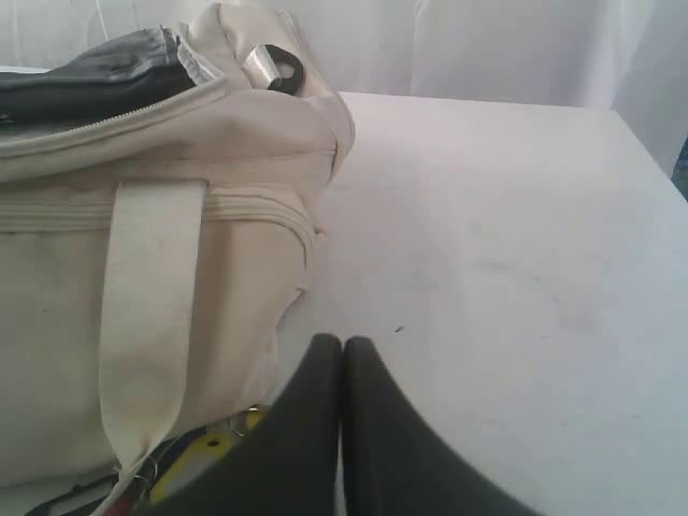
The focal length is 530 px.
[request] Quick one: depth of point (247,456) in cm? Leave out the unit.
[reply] 7.1
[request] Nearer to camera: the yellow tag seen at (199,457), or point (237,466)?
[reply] point (237,466)
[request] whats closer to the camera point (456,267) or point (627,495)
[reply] point (627,495)
